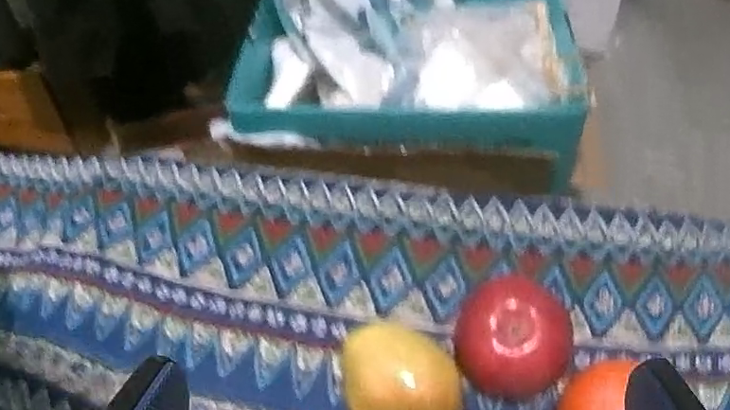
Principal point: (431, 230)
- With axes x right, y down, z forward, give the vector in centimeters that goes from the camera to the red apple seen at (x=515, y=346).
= (5.8, 7.5, 30.8)
